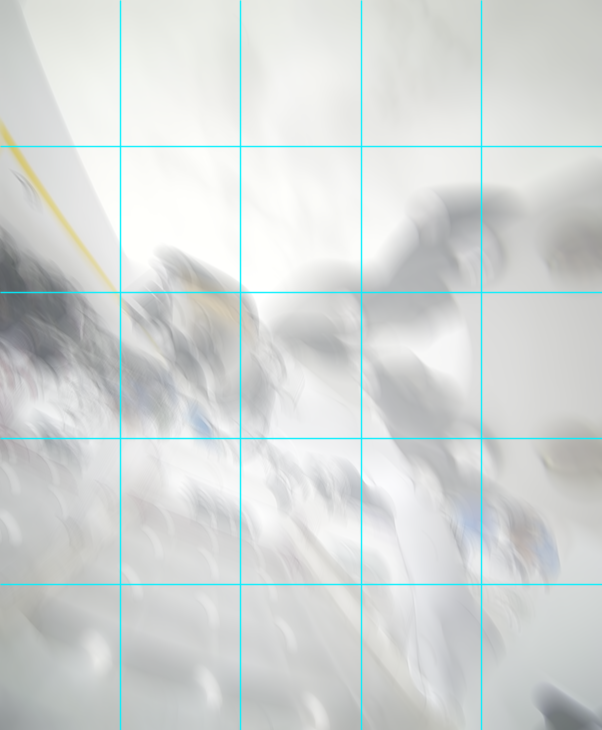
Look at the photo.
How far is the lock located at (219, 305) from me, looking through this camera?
0.16 m

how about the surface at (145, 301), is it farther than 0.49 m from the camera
No

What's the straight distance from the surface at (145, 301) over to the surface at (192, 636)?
4.49 m

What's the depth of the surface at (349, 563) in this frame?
5.36 m

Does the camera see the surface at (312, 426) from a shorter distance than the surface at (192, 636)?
Yes

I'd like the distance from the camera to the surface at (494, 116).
0.18 m

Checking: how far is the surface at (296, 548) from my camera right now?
5.67 m

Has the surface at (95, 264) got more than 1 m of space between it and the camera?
Yes

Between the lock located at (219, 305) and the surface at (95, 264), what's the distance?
2.99 m

